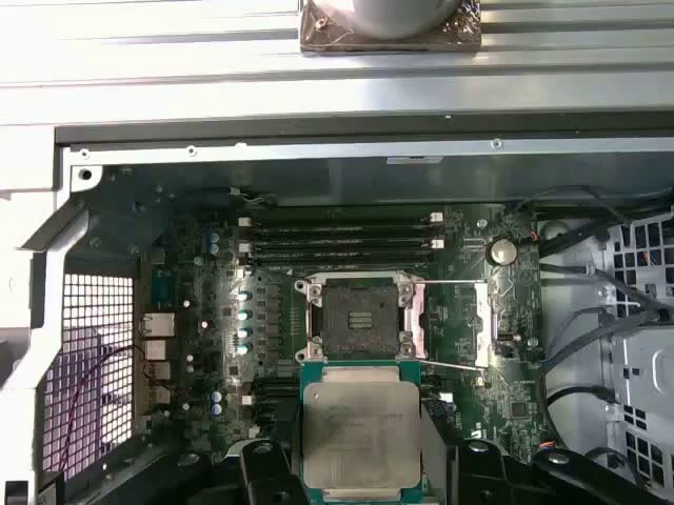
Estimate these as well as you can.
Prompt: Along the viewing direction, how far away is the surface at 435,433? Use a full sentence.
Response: The camera's distance to the surface at 435,433 comes out to 13.1 centimeters.

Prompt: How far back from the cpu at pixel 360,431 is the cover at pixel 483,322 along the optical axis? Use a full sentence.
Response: The cover at pixel 483,322 sits deeper in the scene than the cpu at pixel 360,431, by 12.9 centimeters.

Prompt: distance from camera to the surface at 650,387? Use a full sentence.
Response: The z-distance from the camera to the surface at 650,387 is 24.2 centimeters.

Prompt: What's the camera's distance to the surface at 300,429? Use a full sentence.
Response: The surface at 300,429 is at a depth of 15.0 centimeters.

